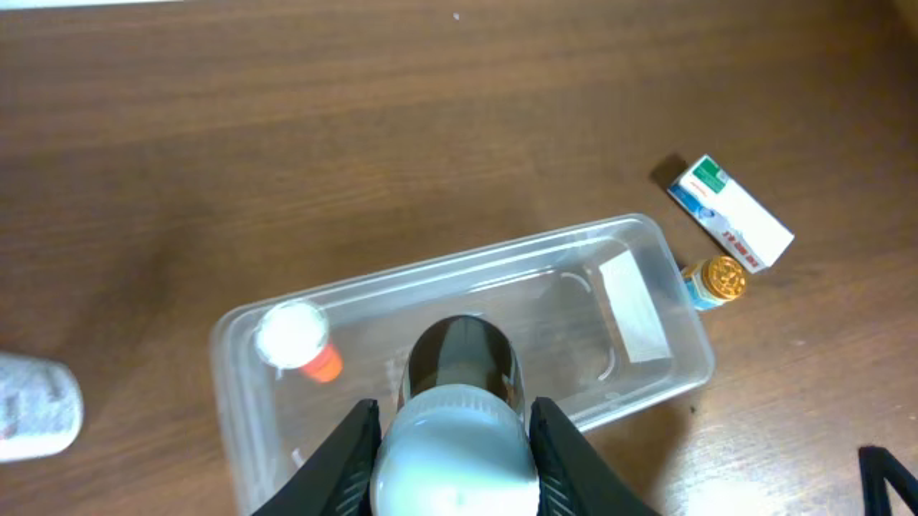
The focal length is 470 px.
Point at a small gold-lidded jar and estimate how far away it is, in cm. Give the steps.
Position in the image: (715, 277)
Edges: (708, 259), (724, 302)
Size in the image = √((724 − 708)² + (302 − 259)²) = 46 px
Real size ≈ 4.1 cm
Distance from the camera = focal length × real size ÷ size in the image = 470 × 4.1 ÷ 46 = 41.9 cm
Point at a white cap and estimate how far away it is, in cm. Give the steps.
Position in the image: (453, 470)
Edges: (380, 450), (528, 450)
Size in the image = 528 − 380 = 148 px
Real size ≈ 2.6 cm
Distance from the camera = focal length × real size ÷ size in the image = 470 × 2.6 ÷ 148 = 8.3 cm
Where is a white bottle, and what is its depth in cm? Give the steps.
Position in the image: (39, 389)
Edges: (41, 360), (41, 456)
Size in the image = 456 − 360 = 96 px
Real size ≈ 6.2 cm
Distance from the camera = focal length × real size ÷ size in the image = 470 × 6.2 ÷ 96 = 30.4 cm
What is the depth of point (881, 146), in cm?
58.4
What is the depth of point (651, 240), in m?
0.353
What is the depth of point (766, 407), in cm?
44.0
